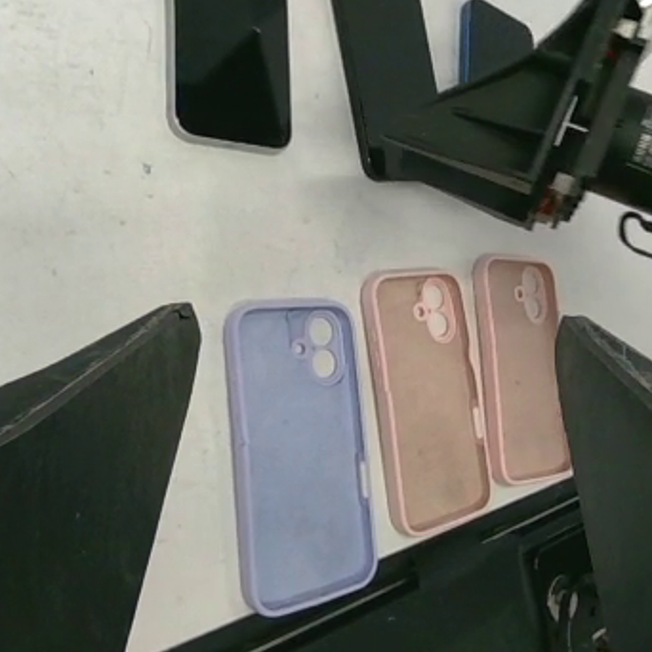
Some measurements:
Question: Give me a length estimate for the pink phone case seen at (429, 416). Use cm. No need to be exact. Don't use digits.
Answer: fifteen centimetres

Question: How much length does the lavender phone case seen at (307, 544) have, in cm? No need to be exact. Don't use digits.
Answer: fifteen centimetres

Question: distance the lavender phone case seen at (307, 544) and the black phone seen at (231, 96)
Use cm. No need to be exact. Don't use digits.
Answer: twenty-four centimetres

